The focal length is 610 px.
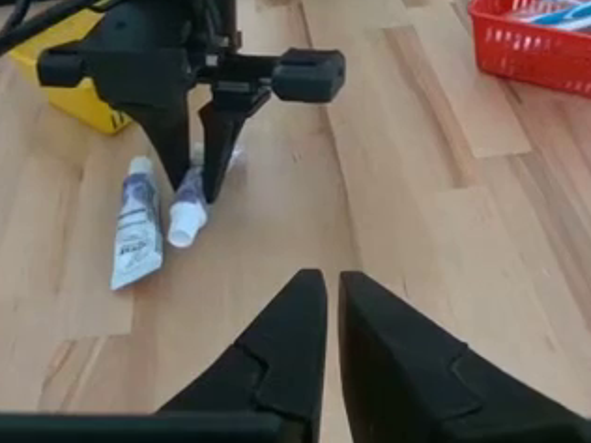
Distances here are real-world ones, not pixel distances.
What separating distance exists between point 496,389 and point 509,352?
0.279 meters

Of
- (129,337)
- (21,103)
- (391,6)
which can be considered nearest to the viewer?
(129,337)

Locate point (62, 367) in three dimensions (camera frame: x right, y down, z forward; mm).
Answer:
(-128, 80, 334)

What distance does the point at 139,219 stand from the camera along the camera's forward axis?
14.76 inches

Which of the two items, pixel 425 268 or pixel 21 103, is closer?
pixel 425 268

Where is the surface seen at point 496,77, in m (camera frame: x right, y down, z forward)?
(0.159, -0.114, 0.476)

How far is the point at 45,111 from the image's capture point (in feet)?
1.599

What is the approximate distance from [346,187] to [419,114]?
0.306 feet

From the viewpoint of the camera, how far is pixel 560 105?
0.450 meters

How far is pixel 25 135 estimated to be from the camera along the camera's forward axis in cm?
46.7

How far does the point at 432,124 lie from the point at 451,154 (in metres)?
0.034

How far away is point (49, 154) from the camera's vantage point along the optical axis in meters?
0.452

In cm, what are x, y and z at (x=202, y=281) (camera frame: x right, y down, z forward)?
(-5.6, 3.6, 36.7)

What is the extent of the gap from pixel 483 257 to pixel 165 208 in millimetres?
207

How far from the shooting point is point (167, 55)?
27.8 cm

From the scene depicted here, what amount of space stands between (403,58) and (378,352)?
0.458m

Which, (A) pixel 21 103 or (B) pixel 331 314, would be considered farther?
(A) pixel 21 103

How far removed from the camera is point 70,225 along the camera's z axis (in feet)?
1.324

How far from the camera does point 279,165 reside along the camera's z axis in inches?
16.82

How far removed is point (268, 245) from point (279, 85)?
105mm

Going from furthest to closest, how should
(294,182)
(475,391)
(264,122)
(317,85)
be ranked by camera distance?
(264,122), (294,182), (317,85), (475,391)

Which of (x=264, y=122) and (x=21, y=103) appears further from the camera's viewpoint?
(x=21, y=103)

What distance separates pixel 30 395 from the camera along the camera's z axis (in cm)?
32.5
